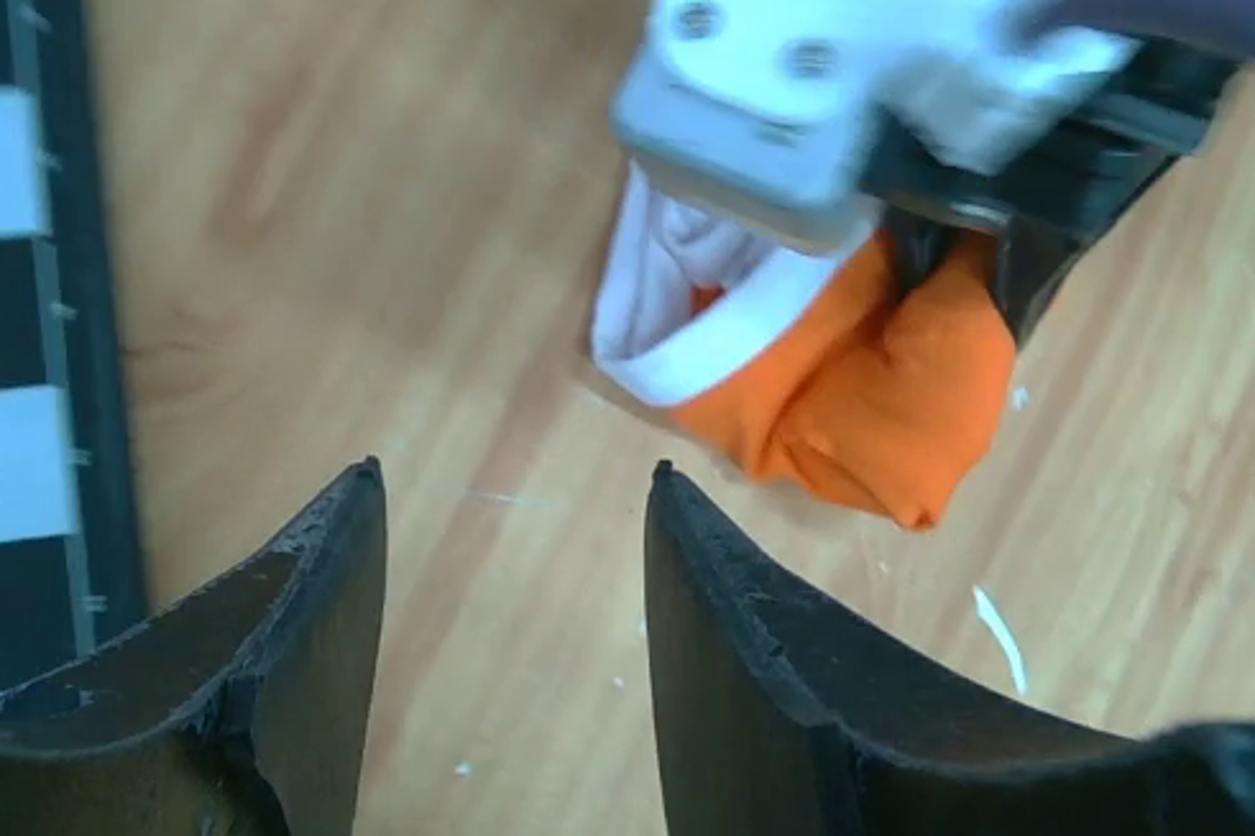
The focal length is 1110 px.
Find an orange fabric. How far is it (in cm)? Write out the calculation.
Position in the image: (854, 412)
Opposite edges: (811, 305), (958, 479)
Size in pixels = √((958 − 811)² + (479 − 305)²) = 228 px
True size ≈ 5.8 cm
Depth = focal length × true size / size in pixels = 1110 × 5.8 / 228 = 28.2 cm
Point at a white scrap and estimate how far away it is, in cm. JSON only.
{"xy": [990, 617], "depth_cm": 32.5}
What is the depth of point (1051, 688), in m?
0.326
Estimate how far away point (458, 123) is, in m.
0.309
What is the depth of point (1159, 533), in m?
0.336
